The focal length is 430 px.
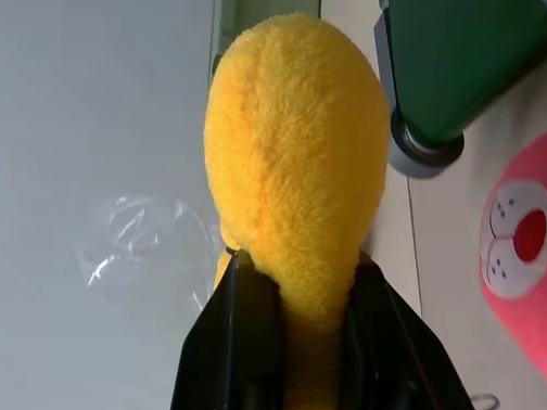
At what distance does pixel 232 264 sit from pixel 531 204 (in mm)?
132

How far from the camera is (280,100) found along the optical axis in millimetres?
66

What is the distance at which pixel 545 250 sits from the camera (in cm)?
14.8

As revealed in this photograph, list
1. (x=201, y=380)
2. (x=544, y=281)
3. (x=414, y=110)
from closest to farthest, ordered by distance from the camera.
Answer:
(x=201, y=380) → (x=544, y=281) → (x=414, y=110)

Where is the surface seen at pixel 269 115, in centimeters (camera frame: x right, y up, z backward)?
(-0.1, 1.4, -6.6)

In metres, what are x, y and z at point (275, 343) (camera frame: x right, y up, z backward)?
(0.000, -0.020, -0.061)

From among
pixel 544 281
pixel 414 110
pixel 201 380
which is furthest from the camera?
pixel 414 110

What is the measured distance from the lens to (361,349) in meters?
0.062

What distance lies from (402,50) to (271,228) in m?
0.178

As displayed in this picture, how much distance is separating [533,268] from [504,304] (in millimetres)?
19

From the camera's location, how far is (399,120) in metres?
0.210

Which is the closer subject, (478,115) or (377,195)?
(377,195)

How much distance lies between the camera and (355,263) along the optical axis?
72 mm

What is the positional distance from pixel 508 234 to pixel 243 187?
136 millimetres

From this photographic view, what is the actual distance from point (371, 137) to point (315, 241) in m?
0.019

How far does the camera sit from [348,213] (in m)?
0.068

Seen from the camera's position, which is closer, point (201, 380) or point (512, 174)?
point (201, 380)

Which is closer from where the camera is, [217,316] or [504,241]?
[217,316]

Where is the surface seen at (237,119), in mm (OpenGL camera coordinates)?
(-6, 14, -69)

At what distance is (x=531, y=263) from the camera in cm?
15.2

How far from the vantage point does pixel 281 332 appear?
0.069 metres

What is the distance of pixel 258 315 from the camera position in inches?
2.52

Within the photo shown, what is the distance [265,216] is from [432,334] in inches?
1.26
